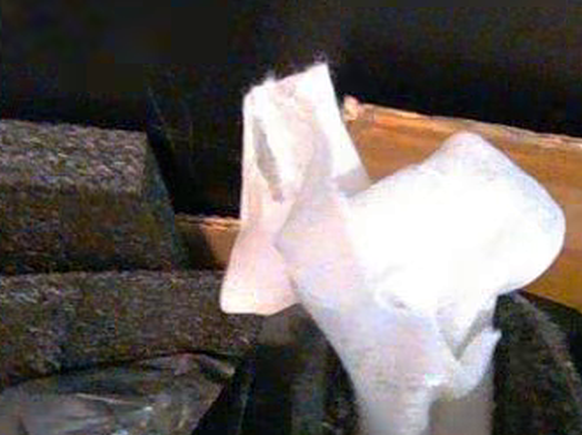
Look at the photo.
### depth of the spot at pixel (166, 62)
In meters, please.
roughly 0.175 m

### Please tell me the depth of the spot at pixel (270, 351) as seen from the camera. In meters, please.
roughly 0.076 m

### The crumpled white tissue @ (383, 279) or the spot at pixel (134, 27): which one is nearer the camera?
the crumpled white tissue @ (383, 279)

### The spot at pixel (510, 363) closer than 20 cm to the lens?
yes

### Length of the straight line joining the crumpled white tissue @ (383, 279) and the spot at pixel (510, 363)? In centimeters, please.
roughly 1.7 cm

